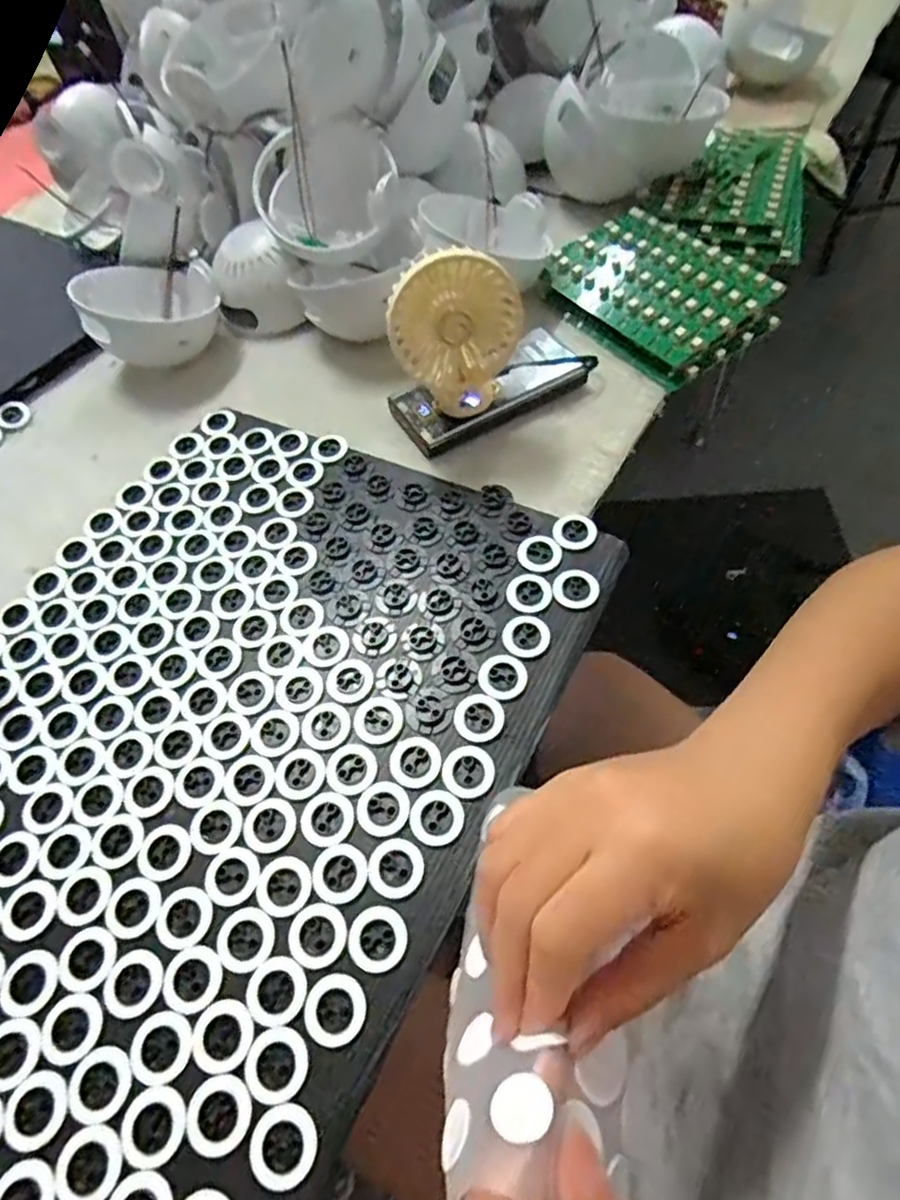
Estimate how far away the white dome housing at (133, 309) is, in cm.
59.3
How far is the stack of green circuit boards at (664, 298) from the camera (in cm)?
58.6
